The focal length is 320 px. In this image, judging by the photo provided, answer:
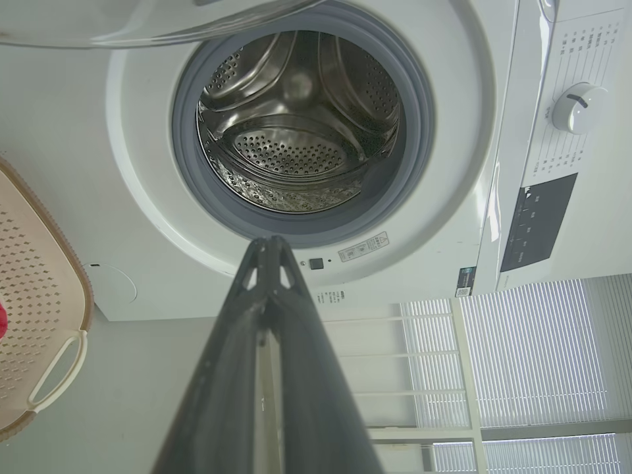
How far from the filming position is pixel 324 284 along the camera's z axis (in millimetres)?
569

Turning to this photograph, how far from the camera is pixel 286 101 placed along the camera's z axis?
758 millimetres

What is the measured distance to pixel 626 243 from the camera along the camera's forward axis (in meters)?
0.58

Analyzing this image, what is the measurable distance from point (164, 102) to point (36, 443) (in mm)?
597

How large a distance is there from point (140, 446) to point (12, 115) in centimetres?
76.8

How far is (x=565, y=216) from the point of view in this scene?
519 mm

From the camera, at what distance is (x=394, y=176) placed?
0.47 meters

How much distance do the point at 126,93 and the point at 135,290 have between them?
361 millimetres

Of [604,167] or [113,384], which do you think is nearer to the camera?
[604,167]

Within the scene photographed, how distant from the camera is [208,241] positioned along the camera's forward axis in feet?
1.72

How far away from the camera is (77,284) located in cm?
44.0

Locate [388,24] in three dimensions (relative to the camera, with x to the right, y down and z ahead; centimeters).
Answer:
(8.0, -23.5, 35.9)

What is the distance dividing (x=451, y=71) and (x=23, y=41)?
20.18 inches

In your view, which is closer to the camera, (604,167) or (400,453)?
(604,167)

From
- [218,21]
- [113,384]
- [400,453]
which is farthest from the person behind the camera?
[400,453]

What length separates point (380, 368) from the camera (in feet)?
6.24

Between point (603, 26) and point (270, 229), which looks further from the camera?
point (270, 229)

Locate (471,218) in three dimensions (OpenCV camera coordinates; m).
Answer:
(0.219, -0.026, 0.489)

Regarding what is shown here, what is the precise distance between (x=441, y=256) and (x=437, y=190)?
11.2 cm

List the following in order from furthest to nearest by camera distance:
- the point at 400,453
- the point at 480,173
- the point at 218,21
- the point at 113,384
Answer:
1. the point at 400,453
2. the point at 113,384
3. the point at 480,173
4. the point at 218,21

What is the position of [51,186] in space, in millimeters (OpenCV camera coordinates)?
(-406, -77, 442)

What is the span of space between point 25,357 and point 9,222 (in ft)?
0.61

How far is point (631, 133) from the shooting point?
1.468 ft
